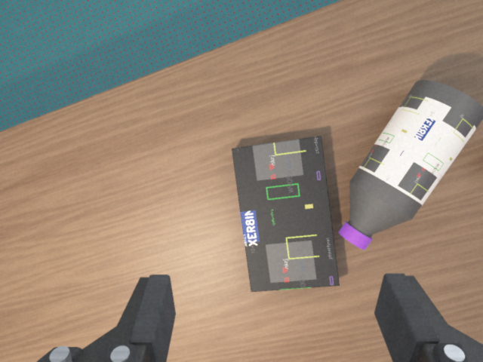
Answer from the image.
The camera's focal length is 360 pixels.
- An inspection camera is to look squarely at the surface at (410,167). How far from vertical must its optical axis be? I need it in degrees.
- 3°.
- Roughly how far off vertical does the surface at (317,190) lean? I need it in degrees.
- 90°.
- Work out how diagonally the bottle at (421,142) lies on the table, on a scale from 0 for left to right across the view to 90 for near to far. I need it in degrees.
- 59°.
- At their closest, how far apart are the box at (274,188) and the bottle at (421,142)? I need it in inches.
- 0.3 inches.
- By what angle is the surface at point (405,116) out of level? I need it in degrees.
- 56°.
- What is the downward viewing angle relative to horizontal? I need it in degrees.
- 80°.
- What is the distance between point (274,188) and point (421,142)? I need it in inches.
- 5.7 inches.
